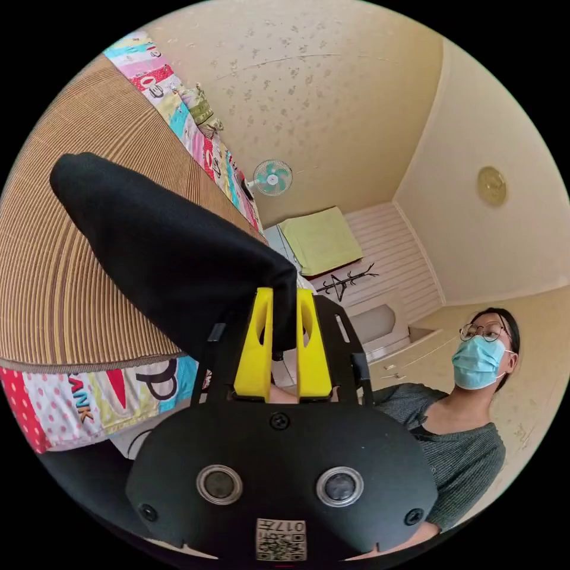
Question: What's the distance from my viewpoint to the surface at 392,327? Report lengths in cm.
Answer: 256

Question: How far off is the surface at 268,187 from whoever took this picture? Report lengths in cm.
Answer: 159

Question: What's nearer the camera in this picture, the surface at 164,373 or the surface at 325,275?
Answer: surface at 164,373

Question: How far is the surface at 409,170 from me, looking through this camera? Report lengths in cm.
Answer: 202

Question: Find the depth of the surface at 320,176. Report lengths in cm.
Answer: 199

